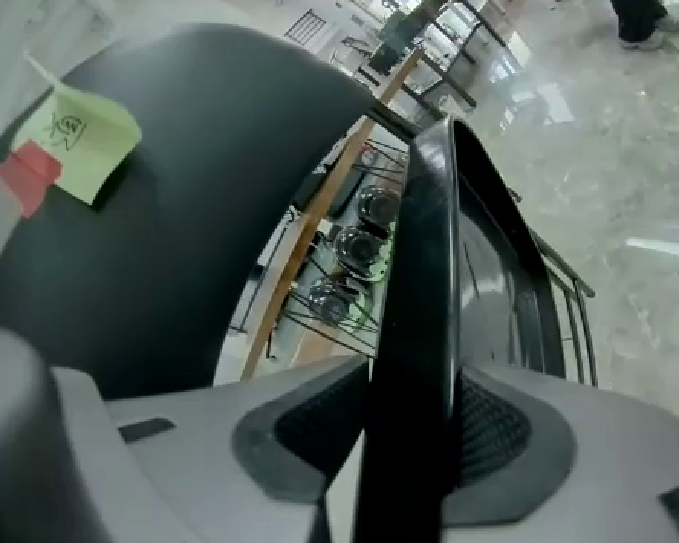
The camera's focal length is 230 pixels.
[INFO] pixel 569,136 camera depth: 0.58m.
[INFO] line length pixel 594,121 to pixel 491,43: 2.21m.
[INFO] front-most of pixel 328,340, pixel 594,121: Pixel 594,121.
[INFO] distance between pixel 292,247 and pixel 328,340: 1.53m.
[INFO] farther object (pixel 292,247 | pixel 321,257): Pixel 321,257.
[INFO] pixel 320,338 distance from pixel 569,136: 2.10m.
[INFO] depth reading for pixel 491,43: 1.46m.
